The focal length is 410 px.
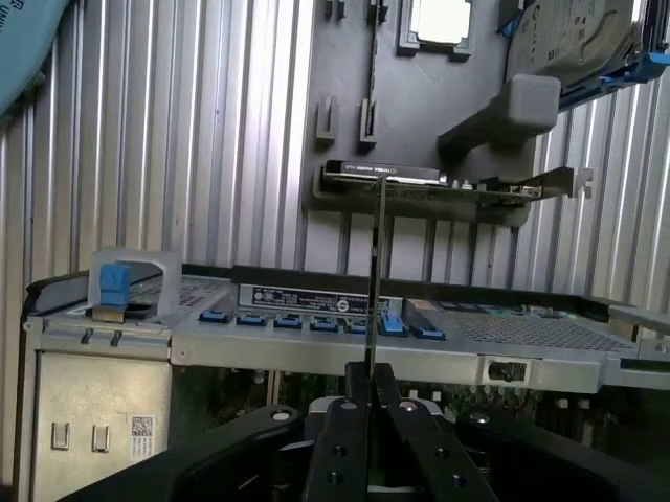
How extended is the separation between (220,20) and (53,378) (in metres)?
0.310

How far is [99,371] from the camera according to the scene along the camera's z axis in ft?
0.672

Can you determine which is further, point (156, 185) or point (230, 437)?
point (156, 185)

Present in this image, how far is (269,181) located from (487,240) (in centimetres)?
20.8

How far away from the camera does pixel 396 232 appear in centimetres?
37.9

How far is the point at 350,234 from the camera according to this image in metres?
0.377

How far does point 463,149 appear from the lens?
0.362 meters

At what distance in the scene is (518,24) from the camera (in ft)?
1.125

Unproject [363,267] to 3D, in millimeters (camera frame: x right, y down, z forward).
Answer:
(27, 10, 380)

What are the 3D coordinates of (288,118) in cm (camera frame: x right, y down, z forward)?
(-4.0, -12.1, 36.4)

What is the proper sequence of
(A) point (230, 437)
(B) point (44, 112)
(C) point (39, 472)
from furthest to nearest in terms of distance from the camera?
(B) point (44, 112)
(C) point (39, 472)
(A) point (230, 437)

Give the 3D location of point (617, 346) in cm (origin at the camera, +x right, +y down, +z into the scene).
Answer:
(18.0, 5.8, 25.9)

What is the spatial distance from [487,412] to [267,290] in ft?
0.894

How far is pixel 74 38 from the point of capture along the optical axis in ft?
1.145

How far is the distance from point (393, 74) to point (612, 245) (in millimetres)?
264

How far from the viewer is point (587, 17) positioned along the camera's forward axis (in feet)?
0.851

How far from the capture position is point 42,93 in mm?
350

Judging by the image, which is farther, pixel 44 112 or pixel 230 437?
pixel 44 112

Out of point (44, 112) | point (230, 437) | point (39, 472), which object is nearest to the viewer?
point (230, 437)

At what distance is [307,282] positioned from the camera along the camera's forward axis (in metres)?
0.361

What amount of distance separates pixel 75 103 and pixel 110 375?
0.876 feet

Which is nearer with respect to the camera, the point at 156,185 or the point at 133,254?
the point at 133,254

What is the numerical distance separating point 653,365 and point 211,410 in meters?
0.295
